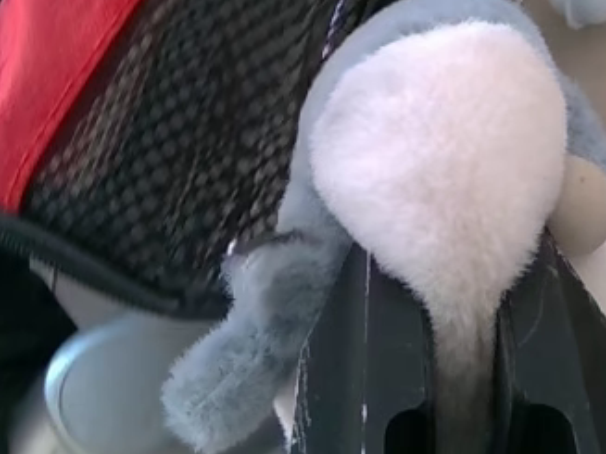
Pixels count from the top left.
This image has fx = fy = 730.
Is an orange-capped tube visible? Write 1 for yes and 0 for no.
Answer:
0
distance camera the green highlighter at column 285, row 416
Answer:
not in view
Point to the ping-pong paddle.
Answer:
no ping-pong paddle visible
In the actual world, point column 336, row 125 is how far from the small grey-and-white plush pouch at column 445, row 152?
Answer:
roughly 1.7cm
